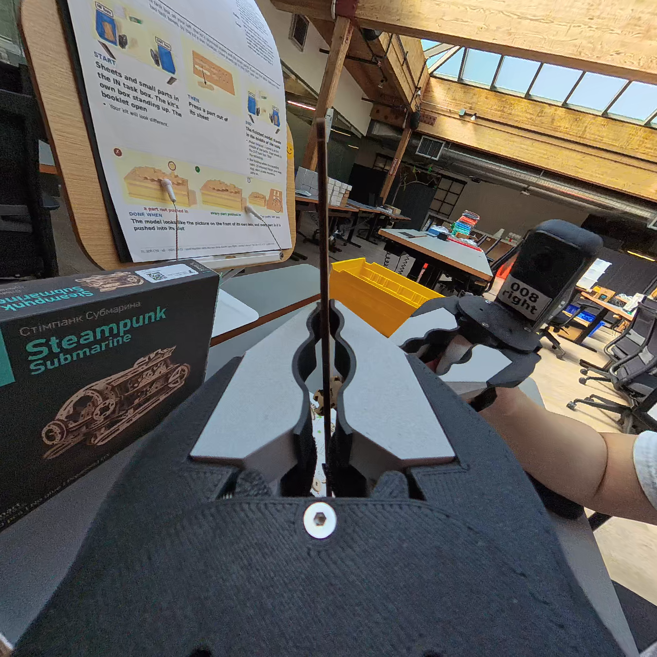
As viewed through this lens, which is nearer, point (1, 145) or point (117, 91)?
point (117, 91)

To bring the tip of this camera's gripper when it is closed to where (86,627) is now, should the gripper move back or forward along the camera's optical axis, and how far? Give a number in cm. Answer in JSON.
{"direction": "back", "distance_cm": 11.4}

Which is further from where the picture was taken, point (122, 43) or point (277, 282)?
point (277, 282)

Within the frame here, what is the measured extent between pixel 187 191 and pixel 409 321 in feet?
0.97

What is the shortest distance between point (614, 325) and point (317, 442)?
270.31 inches

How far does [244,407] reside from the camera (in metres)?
0.08

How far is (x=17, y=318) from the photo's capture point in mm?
142

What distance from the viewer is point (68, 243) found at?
6.632 feet

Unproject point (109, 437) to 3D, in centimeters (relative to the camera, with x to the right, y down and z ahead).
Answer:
(-19.1, 9.5, 24.0)

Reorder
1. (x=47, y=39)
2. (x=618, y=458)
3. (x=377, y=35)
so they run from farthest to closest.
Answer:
(x=377, y=35) > (x=618, y=458) > (x=47, y=39)

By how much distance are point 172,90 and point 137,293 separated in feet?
0.81

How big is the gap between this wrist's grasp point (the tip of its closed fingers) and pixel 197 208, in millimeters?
280

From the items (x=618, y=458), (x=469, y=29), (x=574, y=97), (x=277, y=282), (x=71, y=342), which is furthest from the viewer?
(x=574, y=97)

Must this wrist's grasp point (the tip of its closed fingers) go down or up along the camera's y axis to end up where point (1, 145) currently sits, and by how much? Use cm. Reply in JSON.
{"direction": "up", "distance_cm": 49.5}

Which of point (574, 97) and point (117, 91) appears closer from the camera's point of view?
point (117, 91)

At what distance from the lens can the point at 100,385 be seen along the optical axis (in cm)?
20.5

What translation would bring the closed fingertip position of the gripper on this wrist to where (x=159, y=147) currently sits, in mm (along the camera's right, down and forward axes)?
(-177, -177, 138)

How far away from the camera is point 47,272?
100.4 centimetres

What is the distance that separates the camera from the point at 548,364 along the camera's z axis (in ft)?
10.39

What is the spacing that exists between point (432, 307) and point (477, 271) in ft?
5.42

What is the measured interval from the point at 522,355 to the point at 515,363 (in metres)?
0.02

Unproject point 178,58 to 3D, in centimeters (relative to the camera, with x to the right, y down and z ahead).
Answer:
(-15.8, -28.4, 28.9)

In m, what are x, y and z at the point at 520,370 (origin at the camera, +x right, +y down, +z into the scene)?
(0.144, 0.032, 0.206)

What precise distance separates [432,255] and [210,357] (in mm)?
1648

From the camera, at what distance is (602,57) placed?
9.520 ft

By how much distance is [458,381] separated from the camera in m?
0.19

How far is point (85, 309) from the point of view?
0.555ft
